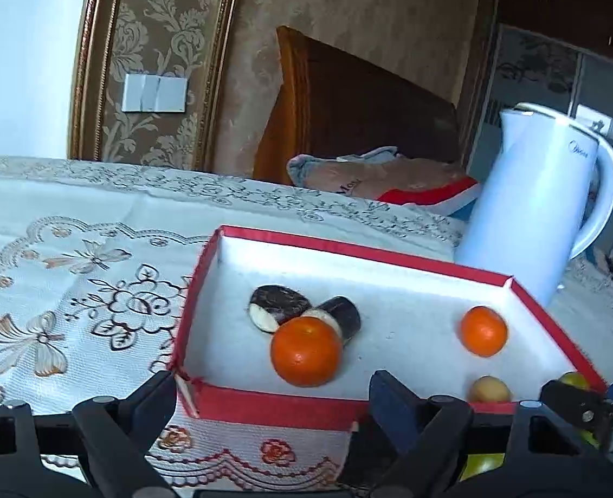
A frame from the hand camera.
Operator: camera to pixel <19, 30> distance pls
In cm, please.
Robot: about 59.5 centimetres
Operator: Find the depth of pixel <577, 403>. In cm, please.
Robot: about 16.1 centimetres
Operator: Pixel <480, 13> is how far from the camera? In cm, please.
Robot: about 244.5 centimetres
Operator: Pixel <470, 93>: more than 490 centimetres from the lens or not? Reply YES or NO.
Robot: NO
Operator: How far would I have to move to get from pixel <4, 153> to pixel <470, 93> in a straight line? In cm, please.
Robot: about 301.8 centimetres
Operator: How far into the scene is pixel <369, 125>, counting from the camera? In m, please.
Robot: about 1.594 metres
